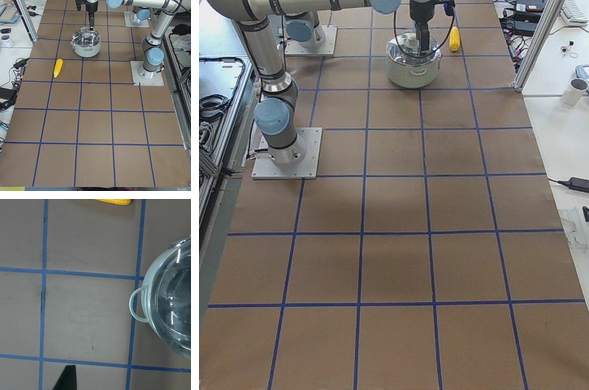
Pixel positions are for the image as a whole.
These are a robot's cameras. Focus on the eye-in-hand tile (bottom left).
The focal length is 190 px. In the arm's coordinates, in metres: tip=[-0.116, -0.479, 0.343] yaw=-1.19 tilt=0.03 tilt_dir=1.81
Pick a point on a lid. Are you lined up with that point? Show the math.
Lid: at (183, 303)
Going straight down, the gripper lands at: (127, 308)
Gap right in the image ≈ 0.132 m
Gap up in the image ≈ 0.017 m
Image right, in the arm's axes = (cos(yaw), sin(yaw)) = (cos(-1.19), sin(-1.19)) = (0.372, -0.928)
Image up, in the arm's axes = (-sin(yaw), cos(yaw)) = (0.928, 0.372)
Move = gap right × image right + gap up × image up = 0.132 × (0.372, -0.928) + 0.017 × (0.928, 0.372) = (0.065, -0.116) m
New position = tip + move = (-0.116, -0.479) + (0.065, -0.116) = (-0.051, -0.595) m
Distance to move = √(0.065² + (-0.116)²) = 0.133 m
Lined up (within 0.02 m)? 0.133 ≥ 0.02, so no
